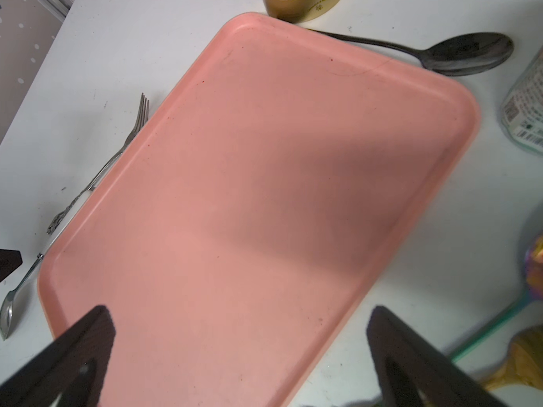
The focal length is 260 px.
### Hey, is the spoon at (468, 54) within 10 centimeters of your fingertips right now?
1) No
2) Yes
1

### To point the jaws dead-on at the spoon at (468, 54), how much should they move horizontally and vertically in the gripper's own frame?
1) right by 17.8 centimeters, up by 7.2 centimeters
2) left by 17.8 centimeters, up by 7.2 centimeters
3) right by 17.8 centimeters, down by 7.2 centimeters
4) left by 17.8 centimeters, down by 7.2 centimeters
1

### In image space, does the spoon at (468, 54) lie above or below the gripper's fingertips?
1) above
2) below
1

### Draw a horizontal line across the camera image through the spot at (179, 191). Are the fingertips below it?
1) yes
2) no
1

